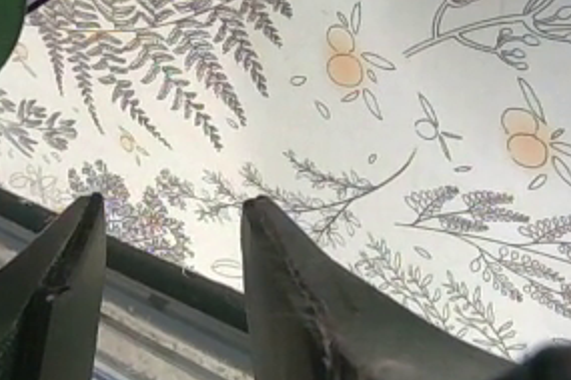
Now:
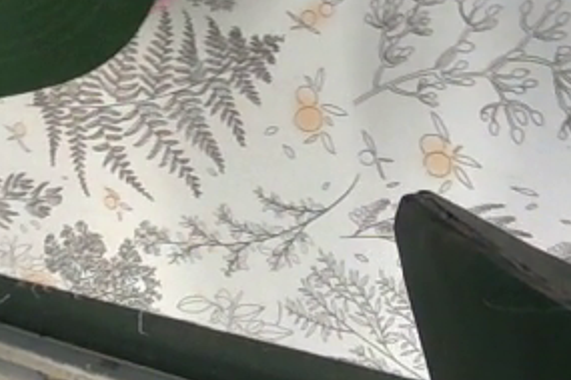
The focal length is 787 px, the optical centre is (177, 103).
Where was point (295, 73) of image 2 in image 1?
[323, 6]
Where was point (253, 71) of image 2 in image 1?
[268, 0]
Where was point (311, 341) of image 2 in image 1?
hidden
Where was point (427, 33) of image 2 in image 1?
out of view
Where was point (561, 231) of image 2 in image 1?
out of view
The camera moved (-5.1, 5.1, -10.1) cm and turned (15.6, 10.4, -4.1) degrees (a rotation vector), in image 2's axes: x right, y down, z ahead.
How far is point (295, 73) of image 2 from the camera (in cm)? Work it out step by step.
In image 1: (323, 6)
Lens distortion: small
Without the rotation = (323, 6) rotated by (-15.6, -10.4, 4.1) degrees = (177, 227)
Parallax in y = 227 − 73 = 154 px
Pixels from centre = 227 − 103 = 124 px
Depth = (focal length × move down − pixels from centre × move ahead) / parallax = (787 × 5.1 − 124 × (-10.1)) / 154 = (4013.7 − (-1252.4)) / 154 = 5266.1 / 154 = 34.2 cm
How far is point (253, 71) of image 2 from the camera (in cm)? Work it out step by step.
In image 1: (268, 0)
Lens distortion: small
Without the rotation = (268, 0) rotated by (-15.6, -10.4, 4.1) degrees = (123, 218)
Parallax in y = 218 − 71 = 147 px
Pixels from centre = 218 − 103 = 115 px
Depth = (focal length × move down − pixels from centre × move ahead) / parallax = (787 × 5.1 − 115 × (-10.1)) / 147 = (4013.7 − (-1161.5)) / 147 = 5175.2 / 147 = 35.2 cm
